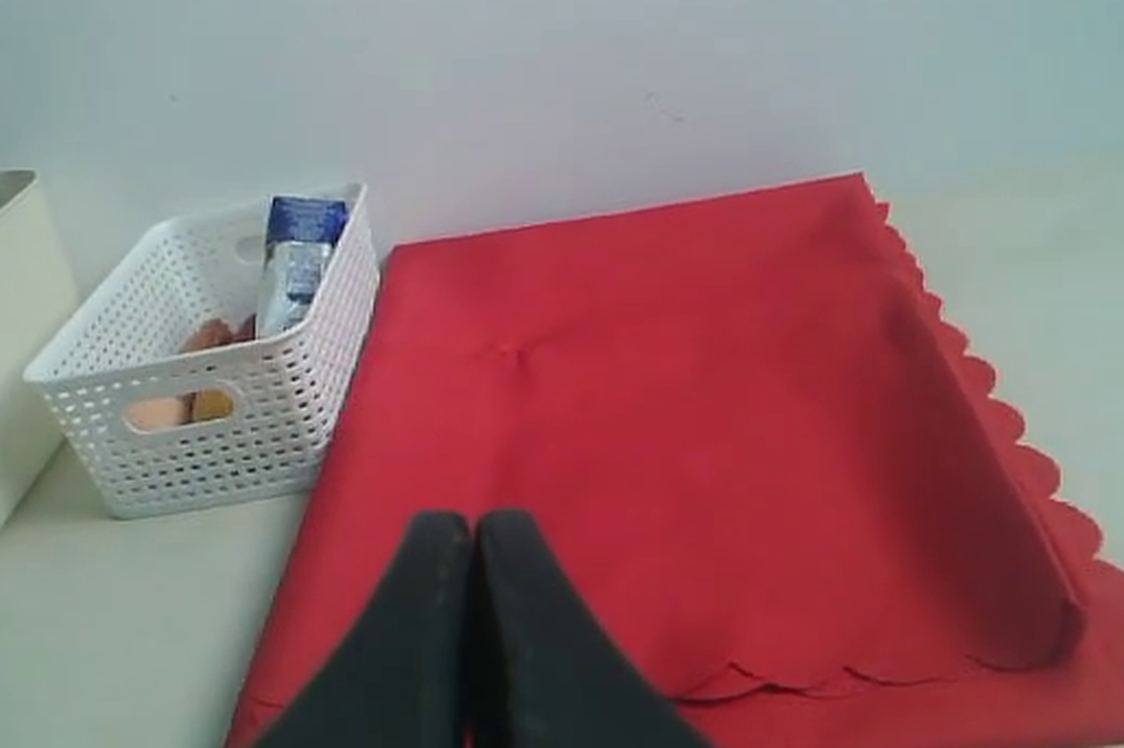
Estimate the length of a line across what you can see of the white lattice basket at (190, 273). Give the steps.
Physical span ≈ 17.1 cm
Edge pixels: (41, 392), (365, 330)
Apparent span = √((365 - 41)² + (392 - 330)²) = 330 px
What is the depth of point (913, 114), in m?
0.674
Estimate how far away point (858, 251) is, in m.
0.596
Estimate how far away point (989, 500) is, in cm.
38.6
